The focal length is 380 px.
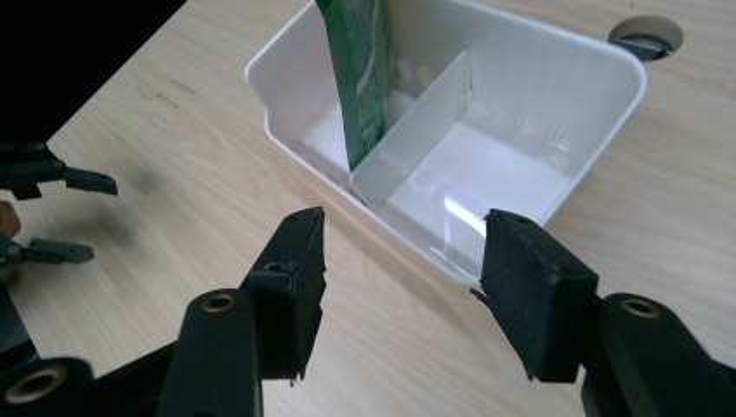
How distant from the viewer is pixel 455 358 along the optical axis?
24.0cm

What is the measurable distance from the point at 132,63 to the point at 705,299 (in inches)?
25.44

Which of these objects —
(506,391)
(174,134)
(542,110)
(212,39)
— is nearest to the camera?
(506,391)

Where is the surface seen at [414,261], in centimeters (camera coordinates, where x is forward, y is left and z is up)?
(27.5, -3.4, -3.8)

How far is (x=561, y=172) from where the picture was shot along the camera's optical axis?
0.878 feet

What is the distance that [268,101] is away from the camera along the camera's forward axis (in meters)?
0.31

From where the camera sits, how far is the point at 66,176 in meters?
0.33

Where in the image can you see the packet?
(360, 79)

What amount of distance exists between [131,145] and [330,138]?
0.26 metres

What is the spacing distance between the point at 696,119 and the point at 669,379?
0.953ft

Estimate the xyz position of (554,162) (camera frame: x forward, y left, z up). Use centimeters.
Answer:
(27.2, -13.6, 3.4)

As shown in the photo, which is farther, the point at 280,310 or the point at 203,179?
the point at 203,179

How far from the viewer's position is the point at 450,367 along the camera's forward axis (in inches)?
9.39

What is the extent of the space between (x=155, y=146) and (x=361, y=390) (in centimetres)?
34.9

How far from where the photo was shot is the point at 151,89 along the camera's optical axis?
1.551 feet

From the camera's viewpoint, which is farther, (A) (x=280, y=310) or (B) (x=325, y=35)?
(B) (x=325, y=35)

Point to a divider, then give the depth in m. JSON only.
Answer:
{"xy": [417, 143], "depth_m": 0.296}

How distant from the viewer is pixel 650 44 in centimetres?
30.2

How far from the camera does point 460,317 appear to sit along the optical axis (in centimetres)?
24.9
